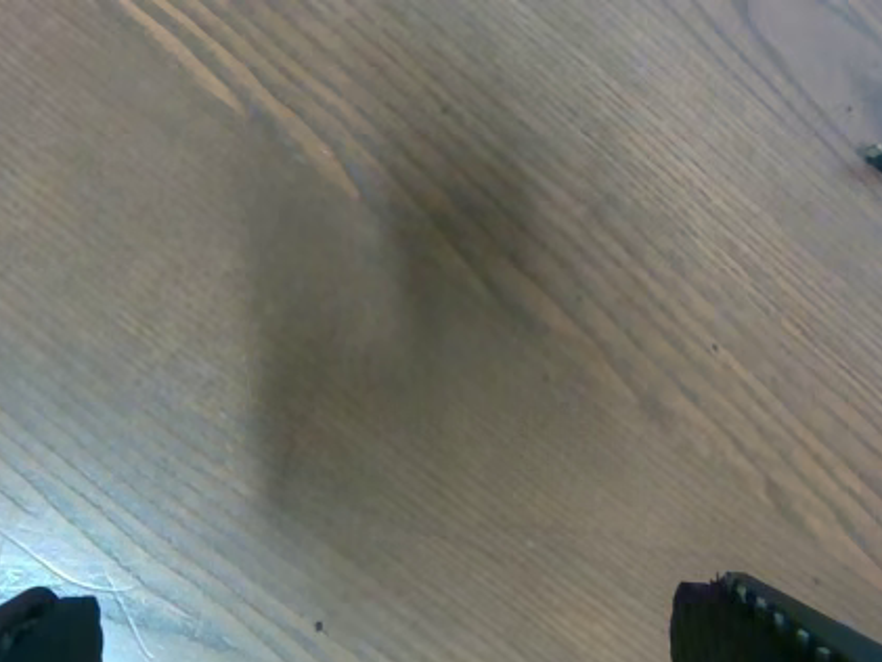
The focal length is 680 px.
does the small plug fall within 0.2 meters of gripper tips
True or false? false
